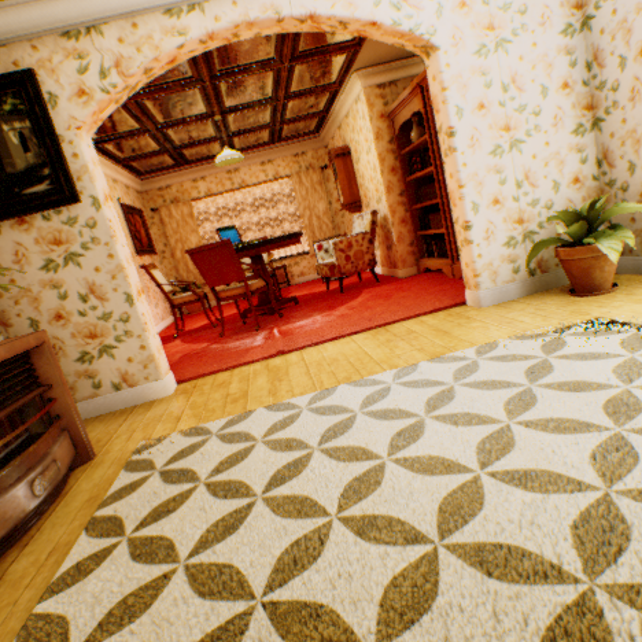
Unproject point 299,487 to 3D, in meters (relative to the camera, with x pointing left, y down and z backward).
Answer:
(0.09, 0.72, -1.87)

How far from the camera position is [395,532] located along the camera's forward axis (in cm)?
144

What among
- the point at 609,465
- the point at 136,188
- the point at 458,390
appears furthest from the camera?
the point at 136,188

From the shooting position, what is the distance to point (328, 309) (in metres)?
6.19

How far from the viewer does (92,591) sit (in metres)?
1.53

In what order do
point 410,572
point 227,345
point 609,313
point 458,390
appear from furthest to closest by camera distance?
point 227,345, point 609,313, point 458,390, point 410,572

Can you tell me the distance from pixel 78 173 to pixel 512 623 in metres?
3.98

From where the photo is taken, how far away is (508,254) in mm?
4159

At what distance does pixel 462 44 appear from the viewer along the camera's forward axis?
12.5 feet

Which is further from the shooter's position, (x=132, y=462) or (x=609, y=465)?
(x=132, y=462)

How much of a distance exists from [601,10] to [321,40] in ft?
9.41

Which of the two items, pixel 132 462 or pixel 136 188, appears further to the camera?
pixel 136 188

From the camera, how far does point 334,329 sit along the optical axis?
478cm

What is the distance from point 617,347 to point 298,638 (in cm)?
231

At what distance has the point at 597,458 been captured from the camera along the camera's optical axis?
1559mm

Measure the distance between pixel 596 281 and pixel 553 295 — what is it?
0.40 m

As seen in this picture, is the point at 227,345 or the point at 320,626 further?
the point at 227,345

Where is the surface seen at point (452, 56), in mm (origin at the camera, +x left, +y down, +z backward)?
(-1108, -2224, -3821)

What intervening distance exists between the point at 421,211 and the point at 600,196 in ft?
11.3

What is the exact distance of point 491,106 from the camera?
393 cm

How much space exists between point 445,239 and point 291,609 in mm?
5980

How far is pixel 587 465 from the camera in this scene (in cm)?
155

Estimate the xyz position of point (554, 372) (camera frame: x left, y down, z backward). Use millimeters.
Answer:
(-1255, 282, -2362)
